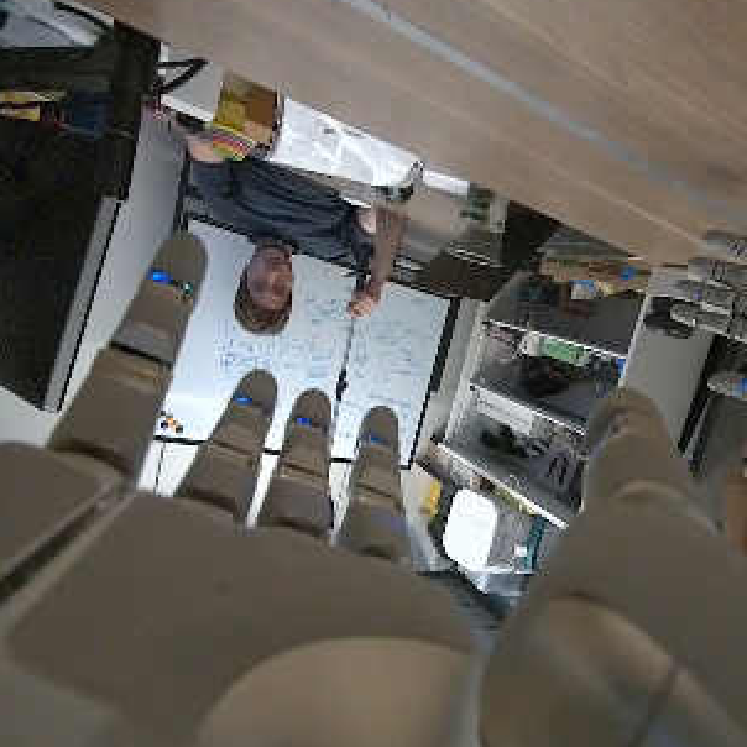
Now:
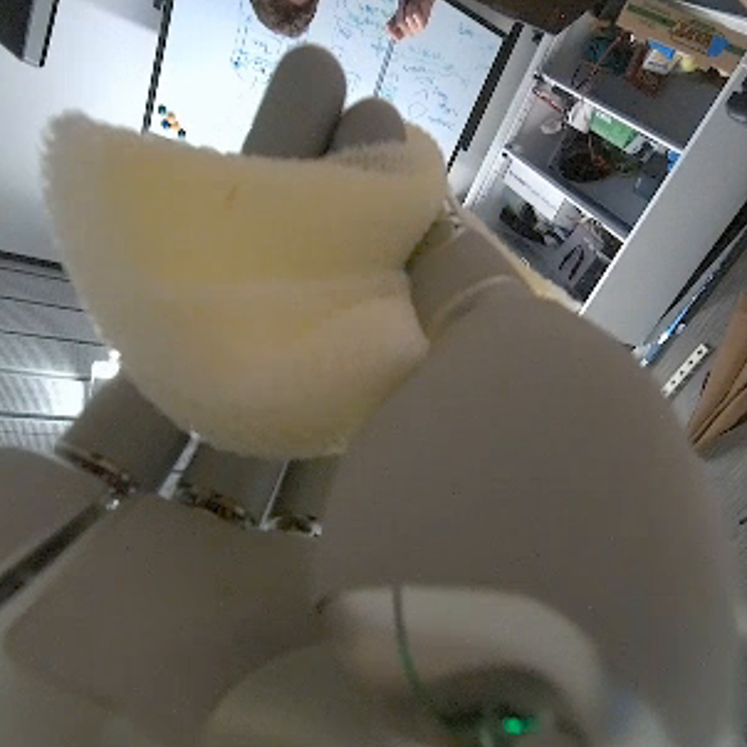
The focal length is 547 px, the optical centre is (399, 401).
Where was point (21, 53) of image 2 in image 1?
[41, 403]
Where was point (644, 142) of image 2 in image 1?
[591, 355]
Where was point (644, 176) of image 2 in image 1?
[601, 382]
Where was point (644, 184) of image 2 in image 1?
[603, 388]
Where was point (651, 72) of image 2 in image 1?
[580, 301]
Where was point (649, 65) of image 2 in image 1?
[576, 296]
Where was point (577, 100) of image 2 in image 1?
[524, 333]
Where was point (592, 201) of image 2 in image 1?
[560, 410]
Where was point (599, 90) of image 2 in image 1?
[541, 321]
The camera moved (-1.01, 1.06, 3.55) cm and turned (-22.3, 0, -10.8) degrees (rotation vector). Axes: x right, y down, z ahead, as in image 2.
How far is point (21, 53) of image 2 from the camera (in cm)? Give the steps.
Match in image 1: (41, 403)
Lens distortion: small, but non-square pixels can throw off triangulation
Depth by eye ≈ 67.4 cm
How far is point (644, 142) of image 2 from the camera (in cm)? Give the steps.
Match in image 1: (591, 355)
Lens distortion: small, but non-square pixels can throw off triangulation
Depth by eye ≈ 205.9 cm
